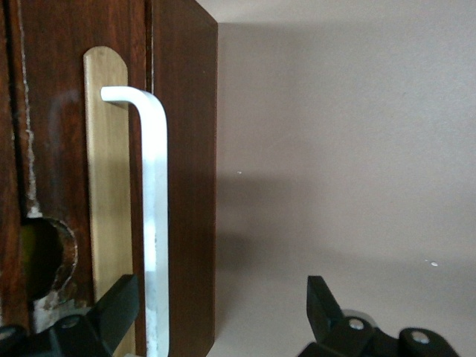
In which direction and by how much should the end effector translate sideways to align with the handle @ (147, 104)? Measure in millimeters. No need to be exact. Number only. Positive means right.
-35
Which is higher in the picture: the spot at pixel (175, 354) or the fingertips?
the fingertips
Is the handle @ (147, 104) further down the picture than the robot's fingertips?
no
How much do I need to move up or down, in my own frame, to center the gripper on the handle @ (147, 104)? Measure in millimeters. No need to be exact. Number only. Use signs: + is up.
102
